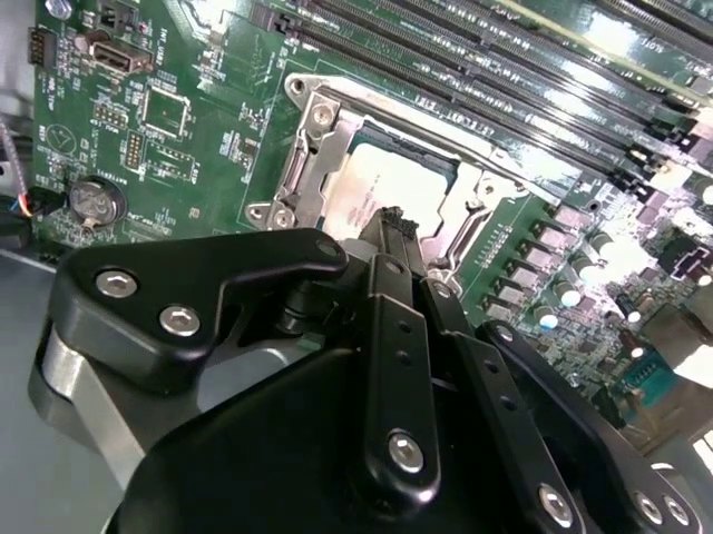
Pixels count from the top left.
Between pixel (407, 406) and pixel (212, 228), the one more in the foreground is pixel (407, 406).
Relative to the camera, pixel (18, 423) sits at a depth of fifteen centimetres.
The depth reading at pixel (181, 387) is seven centimetres.
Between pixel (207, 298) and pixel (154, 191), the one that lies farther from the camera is pixel (154, 191).
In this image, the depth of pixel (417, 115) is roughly sixteen centimetres.
